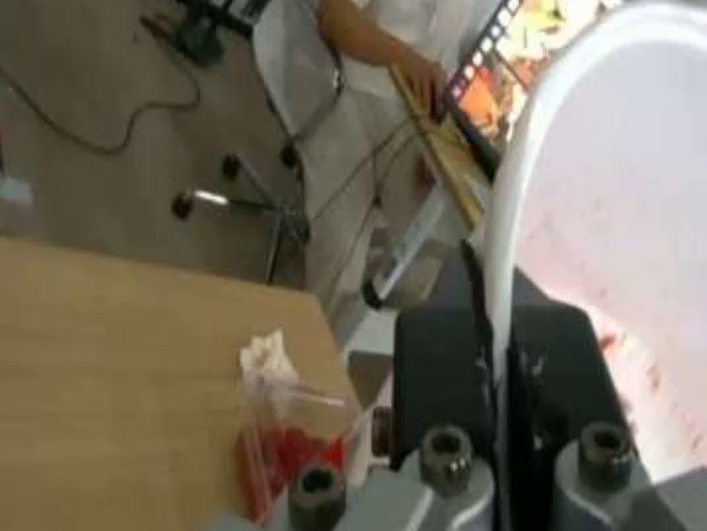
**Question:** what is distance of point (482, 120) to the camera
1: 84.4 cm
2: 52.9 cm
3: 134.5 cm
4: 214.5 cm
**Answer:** 3

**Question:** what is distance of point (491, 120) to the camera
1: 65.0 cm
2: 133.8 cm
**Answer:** 2

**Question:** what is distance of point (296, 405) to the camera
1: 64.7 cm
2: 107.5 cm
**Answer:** 1

